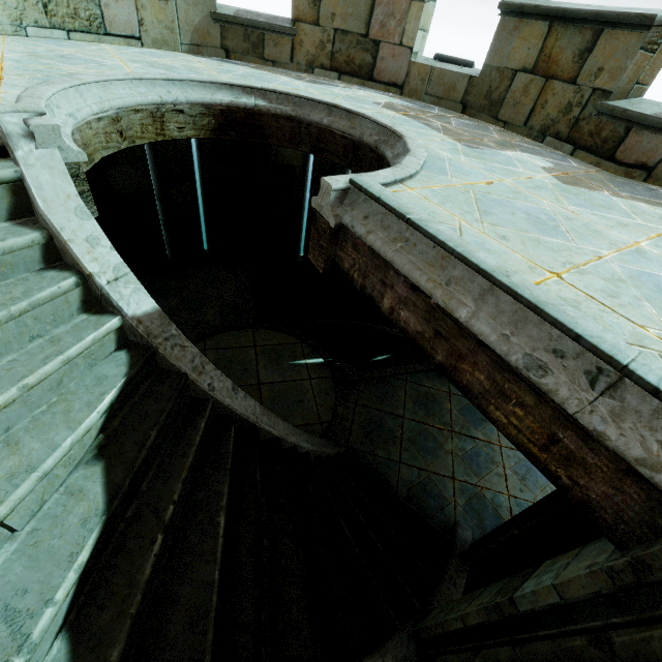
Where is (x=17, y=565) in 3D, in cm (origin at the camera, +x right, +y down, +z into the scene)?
(-172, 128, 181)

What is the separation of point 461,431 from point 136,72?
7.31 meters

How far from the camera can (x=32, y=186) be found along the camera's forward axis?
218cm

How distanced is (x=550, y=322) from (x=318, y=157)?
7368mm

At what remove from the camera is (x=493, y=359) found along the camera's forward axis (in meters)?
1.65

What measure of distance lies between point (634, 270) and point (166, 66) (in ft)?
20.0

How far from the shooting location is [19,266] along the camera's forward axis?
7.28 feet

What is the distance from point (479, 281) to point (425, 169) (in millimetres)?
1854

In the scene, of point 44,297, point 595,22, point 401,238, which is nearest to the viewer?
point 401,238

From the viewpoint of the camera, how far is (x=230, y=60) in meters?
6.23

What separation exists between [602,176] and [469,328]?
3903mm

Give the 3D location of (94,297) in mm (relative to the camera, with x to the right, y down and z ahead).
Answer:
(-1800, -256, 2521)

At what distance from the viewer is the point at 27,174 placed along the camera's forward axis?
2.18m

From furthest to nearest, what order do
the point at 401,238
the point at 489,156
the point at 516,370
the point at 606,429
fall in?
the point at 489,156
the point at 401,238
the point at 516,370
the point at 606,429

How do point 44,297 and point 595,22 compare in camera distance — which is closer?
point 44,297

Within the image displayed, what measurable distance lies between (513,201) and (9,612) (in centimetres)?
417

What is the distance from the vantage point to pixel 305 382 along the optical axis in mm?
6641

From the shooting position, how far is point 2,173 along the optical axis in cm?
210

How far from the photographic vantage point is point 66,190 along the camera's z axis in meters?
2.30

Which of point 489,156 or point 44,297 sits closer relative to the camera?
point 44,297

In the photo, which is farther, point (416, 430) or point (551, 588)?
point (416, 430)

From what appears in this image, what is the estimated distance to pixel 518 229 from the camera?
7.62 ft

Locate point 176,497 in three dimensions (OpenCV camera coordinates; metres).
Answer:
(-1.14, 1.22, 2.44)
